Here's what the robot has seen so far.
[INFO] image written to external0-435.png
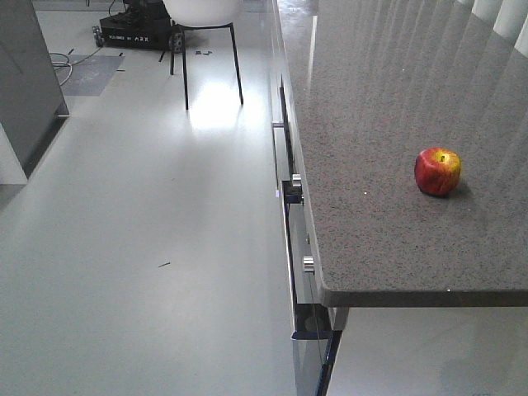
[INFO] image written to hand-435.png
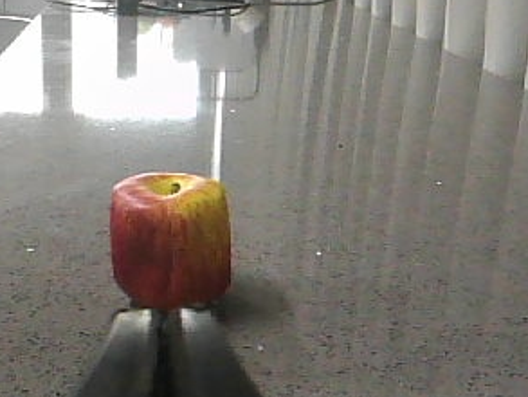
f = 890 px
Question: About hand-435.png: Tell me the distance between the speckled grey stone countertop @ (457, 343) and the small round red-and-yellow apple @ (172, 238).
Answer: Somewhere around 0.152 metres.

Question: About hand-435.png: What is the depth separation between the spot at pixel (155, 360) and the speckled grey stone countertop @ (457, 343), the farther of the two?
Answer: Approximately 0.361 metres.

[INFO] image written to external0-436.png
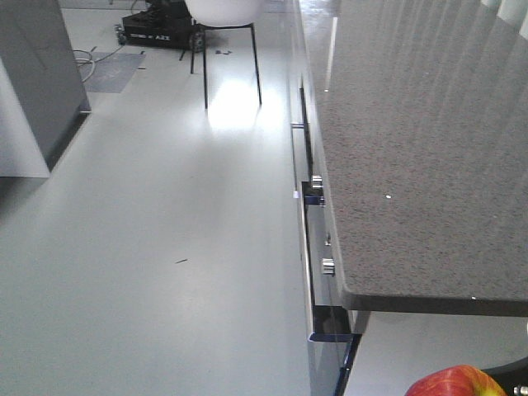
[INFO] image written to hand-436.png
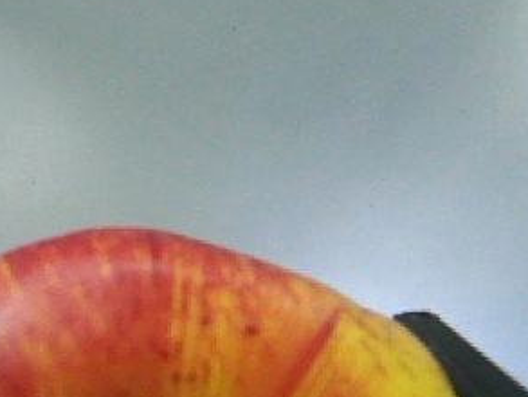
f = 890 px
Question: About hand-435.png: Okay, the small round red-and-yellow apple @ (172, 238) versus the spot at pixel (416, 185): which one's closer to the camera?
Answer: Looks like the small round red-and-yellow apple @ (172, 238).

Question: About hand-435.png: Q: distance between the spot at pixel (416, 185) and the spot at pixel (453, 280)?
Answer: Best guess: 0.189 metres.

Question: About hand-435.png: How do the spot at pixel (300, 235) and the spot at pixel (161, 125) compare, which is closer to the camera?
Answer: The spot at pixel (300, 235) is nearer.

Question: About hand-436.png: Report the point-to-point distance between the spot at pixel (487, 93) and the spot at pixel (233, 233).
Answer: approx 0.377 metres

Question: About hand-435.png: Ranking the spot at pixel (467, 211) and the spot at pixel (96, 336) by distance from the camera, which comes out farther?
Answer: The spot at pixel (467, 211), by depth.

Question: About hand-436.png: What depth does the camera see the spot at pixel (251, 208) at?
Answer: It's 1.195 metres away.

